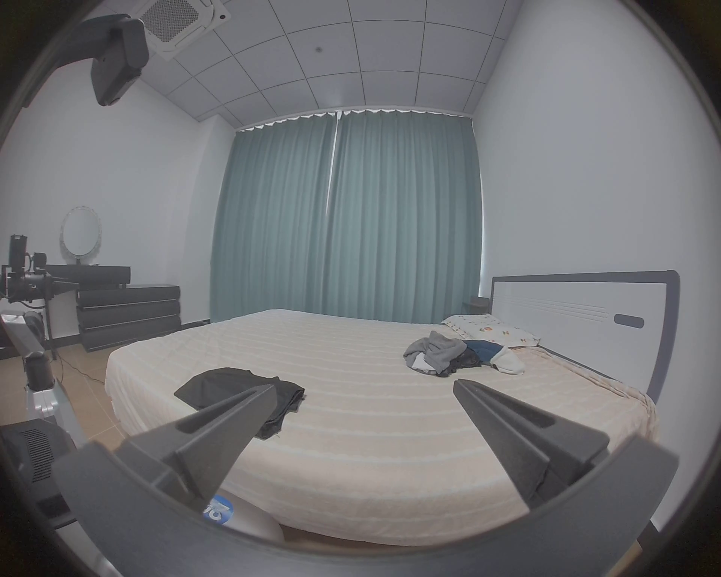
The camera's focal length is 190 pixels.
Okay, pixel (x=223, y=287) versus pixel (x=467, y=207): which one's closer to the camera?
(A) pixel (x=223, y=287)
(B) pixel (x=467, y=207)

(B) pixel (x=467, y=207)

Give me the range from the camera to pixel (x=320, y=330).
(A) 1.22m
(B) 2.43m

(A) 1.22m

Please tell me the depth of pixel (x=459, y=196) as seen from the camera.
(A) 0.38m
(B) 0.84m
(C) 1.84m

(C) 1.84m

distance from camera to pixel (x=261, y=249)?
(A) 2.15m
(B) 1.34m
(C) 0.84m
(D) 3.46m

(A) 2.15m

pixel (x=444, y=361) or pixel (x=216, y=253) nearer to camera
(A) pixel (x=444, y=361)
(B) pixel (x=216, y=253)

(A) pixel (x=444, y=361)

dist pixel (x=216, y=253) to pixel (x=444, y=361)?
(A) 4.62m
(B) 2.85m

(B) 2.85m

